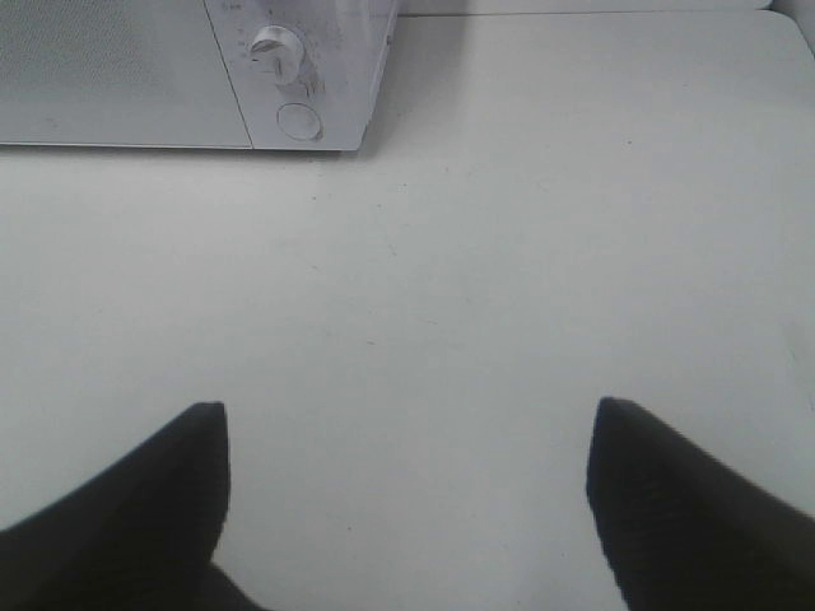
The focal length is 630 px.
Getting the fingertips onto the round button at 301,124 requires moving 3.0 in to the left, 0.3 in up and 16.7 in forward.
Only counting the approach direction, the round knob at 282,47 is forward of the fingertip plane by 14.6 in.
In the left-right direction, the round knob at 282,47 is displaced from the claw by 3.1 in to the left.
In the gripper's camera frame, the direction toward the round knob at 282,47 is up.
